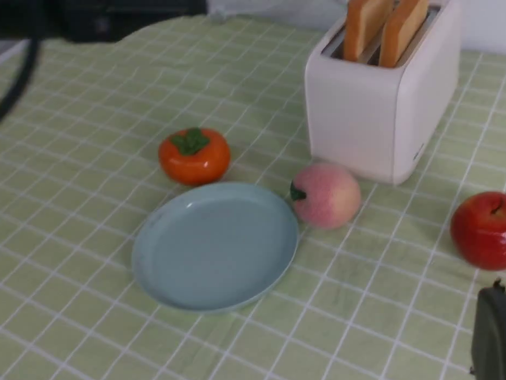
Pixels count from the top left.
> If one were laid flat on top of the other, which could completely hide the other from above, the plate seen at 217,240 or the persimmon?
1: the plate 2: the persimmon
1
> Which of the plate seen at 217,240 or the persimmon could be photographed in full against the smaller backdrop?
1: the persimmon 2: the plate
1
